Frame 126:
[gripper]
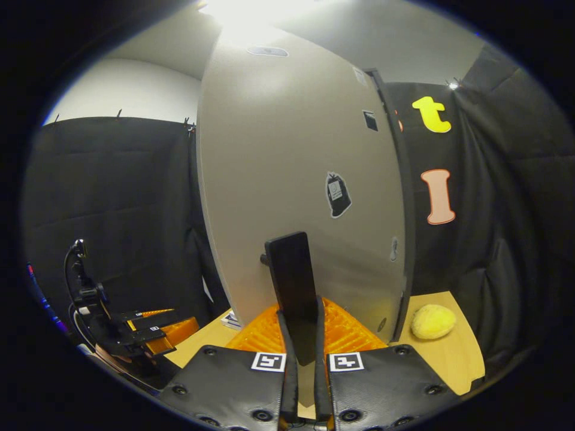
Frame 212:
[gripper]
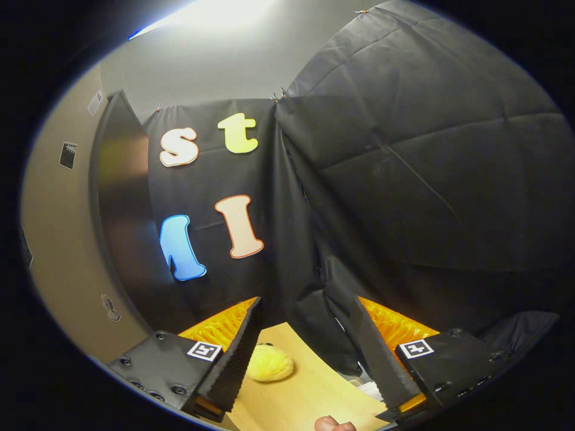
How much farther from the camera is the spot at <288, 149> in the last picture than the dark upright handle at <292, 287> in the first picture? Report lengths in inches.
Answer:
29.5 inches.
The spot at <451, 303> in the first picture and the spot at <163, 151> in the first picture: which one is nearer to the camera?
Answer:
The spot at <451, 303> in the first picture.
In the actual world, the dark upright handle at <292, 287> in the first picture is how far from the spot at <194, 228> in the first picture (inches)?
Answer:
34.3 inches.
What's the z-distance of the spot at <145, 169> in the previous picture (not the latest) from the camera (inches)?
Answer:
30.5 inches.
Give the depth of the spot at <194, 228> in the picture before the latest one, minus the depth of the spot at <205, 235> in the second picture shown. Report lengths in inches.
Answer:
5.4 inches.
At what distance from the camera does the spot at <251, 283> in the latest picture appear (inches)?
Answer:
31.7 inches.
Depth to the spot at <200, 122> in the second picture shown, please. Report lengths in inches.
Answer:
28.9 inches.
